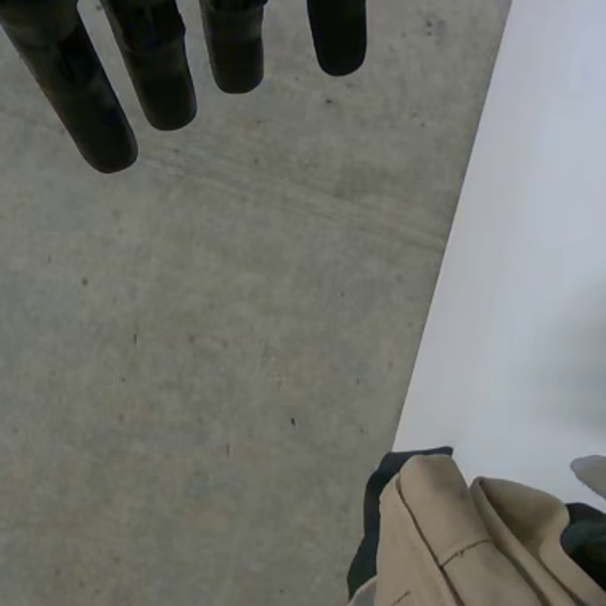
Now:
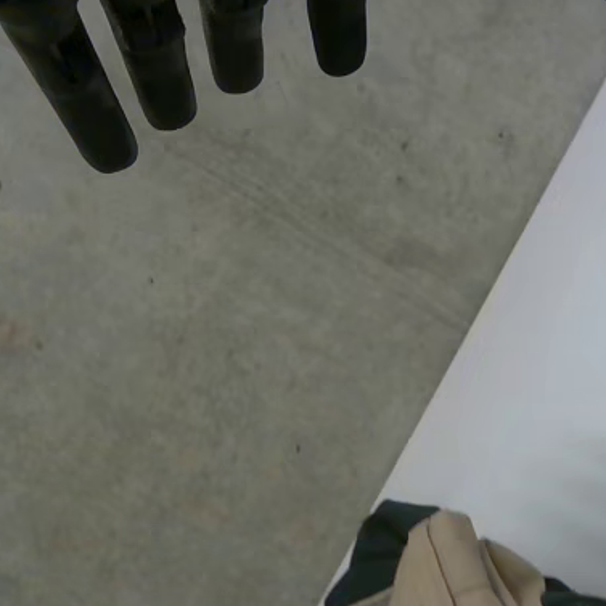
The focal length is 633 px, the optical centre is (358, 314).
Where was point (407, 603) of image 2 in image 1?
[390, 587]
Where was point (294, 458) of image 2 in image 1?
[291, 432]
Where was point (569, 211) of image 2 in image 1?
[520, 83]
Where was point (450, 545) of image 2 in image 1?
[429, 500]
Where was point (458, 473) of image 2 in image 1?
[462, 404]
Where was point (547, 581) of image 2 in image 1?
[570, 508]
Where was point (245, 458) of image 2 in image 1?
[238, 446]
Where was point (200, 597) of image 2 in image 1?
[229, 601]
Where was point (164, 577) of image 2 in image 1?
[185, 591]
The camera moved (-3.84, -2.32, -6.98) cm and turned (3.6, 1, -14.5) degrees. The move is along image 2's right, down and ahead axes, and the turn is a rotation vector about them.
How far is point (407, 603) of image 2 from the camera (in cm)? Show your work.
Same point in image 1: (390, 587)
Lens distortion: small
With the camera's turn undone = (390, 587) rotated by (-3.6, -1, 14.5) degrees = (303, 633)
Shift in x = 303 − 407 = -104 px
Pixels from centre = 303 − 358 = -55 px
Depth = (focal length × move right − pixels from centre × move ahead) ÷ shift = (633 × (-3.84) − (-55) × (-6.98)) ÷ (-104) = (-2430.72 − 383.9) ÷ (-104) = -2814.62 ÷ (-104) = 27.1 cm
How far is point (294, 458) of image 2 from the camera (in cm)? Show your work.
Same point in image 1: (291, 432)
Lens distortion: small
With the camera's turn undone = (291, 432) rotated by (-3.6, -1, 14.5) degrees = (246, 451)
Shift in x = 246 − 294 = -48 px
Pixels from centre = 246 − 358 = -112 px
Depth = (focal length × move right − pixels from centre × move ahead) ÷ shift = (633 × (-3.84) − (-112) × (-6.98)) ÷ (-48) = (-2430.72 − 781.76) ÷ (-48) = -3212.48 ÷ (-48) = 66.9 cm
